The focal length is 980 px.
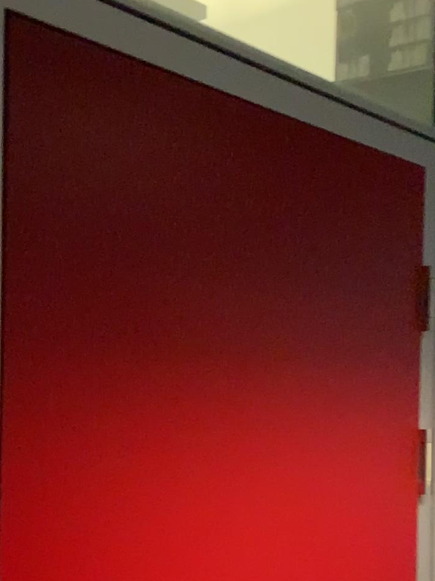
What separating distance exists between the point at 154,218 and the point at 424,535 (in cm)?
95

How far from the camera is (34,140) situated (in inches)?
43.6

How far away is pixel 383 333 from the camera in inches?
66.6

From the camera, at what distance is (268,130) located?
4.80 ft

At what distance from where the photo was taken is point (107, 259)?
1.19 m

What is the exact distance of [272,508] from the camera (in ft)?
4.73

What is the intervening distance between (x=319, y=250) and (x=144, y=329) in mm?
417

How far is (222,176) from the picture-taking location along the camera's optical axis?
54.2 inches

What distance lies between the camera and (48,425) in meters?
1.11

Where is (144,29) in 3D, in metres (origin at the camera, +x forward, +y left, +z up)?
(1.26, 0.09, 0.33)

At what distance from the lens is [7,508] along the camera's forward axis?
107 centimetres

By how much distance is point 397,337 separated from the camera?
5.68ft

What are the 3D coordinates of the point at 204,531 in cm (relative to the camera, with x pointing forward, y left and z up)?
(132, 2, -33)

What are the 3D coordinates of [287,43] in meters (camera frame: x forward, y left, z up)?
(2.84, -0.20, 0.70)
